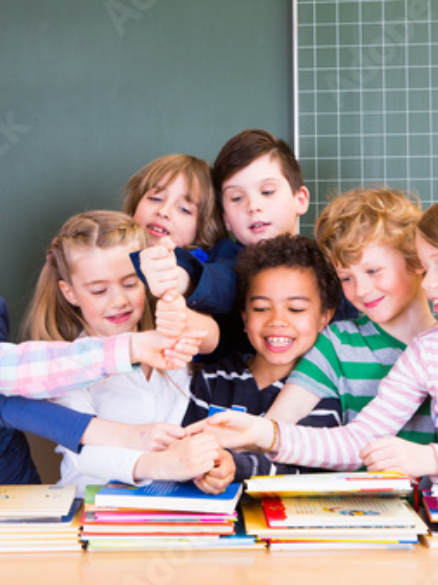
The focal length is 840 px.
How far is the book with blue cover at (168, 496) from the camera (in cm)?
136.5
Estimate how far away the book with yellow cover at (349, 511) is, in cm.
138.6
